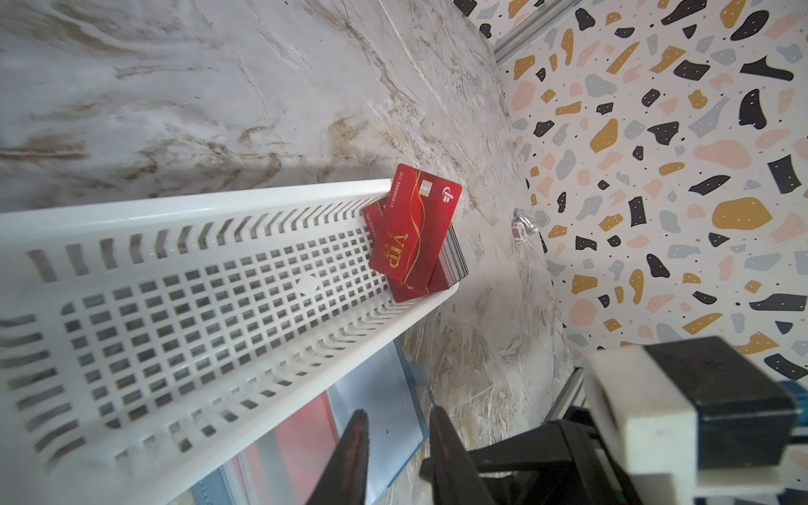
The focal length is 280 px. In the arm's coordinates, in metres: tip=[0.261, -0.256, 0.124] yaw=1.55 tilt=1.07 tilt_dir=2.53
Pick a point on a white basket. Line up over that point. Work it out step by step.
White basket: at (186, 312)
Spot straight below the gripper: (294, 413)
Gap right in the picture: about -0.047 m
Gap up in the picture: about 0.047 m
Picture right, in the arm's axes = (cos(yaw), sin(yaw)) = (cos(1.55), sin(1.55)) = (0.021, 1.000)
Picture up, in the arm's axes = (-sin(yaw), cos(yaw)) = (-1.000, 0.021)
Move = gap right * picture right + gap up * picture up = -0.047 * (0.021, 1.000) + 0.047 * (-1.000, 0.021) = (-0.048, -0.046) m
Goal = tip + move = (0.261, -0.256) + (-0.048, -0.046) = (0.213, -0.302) m
Distance to move = sqrt((-0.048)^2 + (-0.046)^2) = 0.066 m
Lined up before the move (within 0.02 m)? 0.066 >= 0.02, so no
